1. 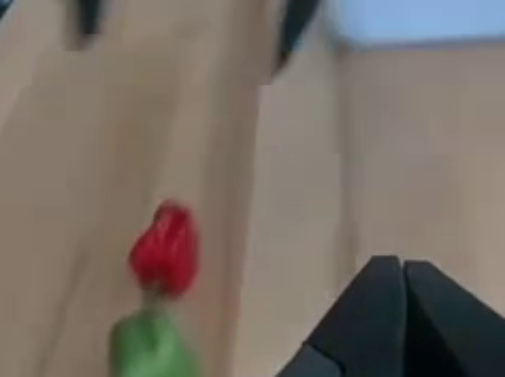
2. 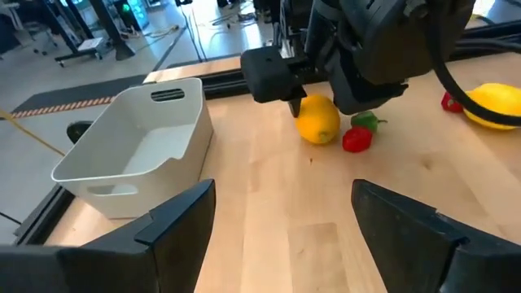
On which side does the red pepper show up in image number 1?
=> left
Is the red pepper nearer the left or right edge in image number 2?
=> right
